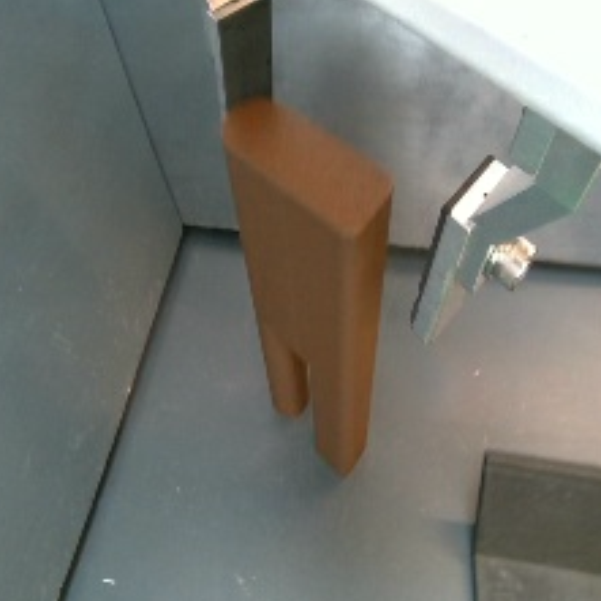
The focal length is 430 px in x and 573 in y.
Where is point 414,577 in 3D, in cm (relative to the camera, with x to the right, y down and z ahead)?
(5.8, 10.6, 21.7)

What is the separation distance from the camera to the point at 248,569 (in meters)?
0.224

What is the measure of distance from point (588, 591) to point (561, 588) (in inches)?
0.48

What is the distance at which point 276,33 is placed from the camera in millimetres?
300

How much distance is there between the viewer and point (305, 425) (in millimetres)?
258

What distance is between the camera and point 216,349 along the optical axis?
0.286 meters

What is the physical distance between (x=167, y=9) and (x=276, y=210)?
0.235 meters

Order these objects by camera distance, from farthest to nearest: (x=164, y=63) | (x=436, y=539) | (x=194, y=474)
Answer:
(x=164, y=63) → (x=194, y=474) → (x=436, y=539)

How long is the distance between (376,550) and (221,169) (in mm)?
219

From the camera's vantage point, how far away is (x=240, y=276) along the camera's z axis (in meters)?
0.313

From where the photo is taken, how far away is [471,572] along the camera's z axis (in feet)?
0.710

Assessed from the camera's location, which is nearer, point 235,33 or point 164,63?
point 235,33

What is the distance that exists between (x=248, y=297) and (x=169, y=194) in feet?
0.289

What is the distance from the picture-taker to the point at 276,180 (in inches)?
5.30

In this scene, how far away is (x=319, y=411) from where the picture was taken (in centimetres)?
21.2

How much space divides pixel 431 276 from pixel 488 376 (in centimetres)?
17.0

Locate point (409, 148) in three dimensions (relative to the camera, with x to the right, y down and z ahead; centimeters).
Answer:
(7.5, -7.9, 29.3)

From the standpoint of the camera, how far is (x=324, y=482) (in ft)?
0.794

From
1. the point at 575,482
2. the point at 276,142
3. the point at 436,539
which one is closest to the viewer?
the point at 276,142

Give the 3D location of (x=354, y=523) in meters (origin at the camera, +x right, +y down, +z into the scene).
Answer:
(0.029, 0.091, 0.231)

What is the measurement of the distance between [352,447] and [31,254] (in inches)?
7.81

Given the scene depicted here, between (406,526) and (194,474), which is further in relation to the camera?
(194,474)

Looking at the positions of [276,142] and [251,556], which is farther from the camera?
[251,556]
